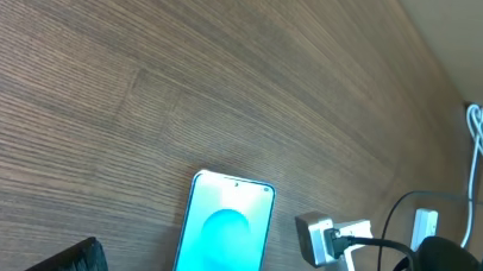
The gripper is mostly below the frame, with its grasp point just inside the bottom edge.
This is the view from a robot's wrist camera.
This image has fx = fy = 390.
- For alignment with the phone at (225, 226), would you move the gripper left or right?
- left
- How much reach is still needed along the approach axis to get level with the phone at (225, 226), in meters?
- 0.187 meters
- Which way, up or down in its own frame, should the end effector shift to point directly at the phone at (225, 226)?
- down
